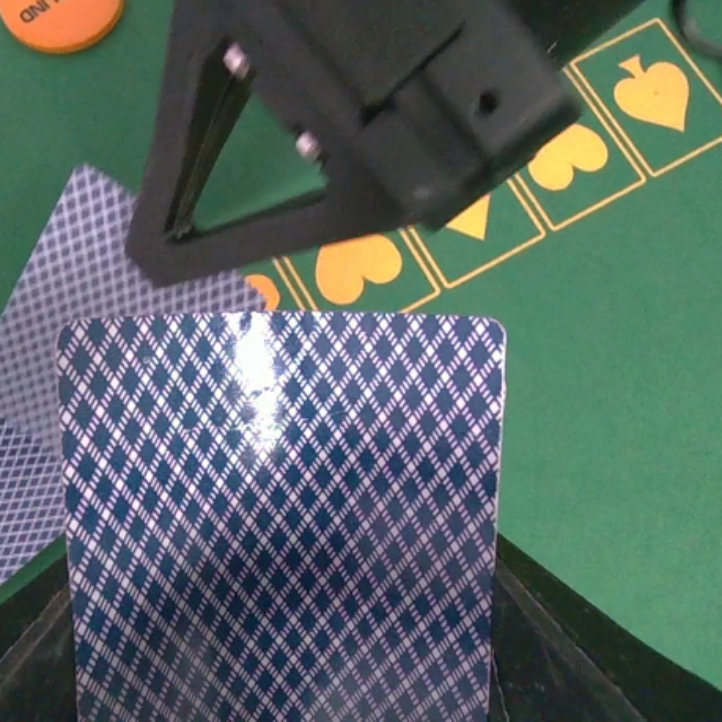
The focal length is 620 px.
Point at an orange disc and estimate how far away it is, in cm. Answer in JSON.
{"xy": [57, 10], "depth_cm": 23.8}
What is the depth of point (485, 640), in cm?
7.8
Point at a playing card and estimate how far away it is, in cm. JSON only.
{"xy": [283, 474], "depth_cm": 7.7}
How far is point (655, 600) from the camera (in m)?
0.20
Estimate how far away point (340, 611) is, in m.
0.08
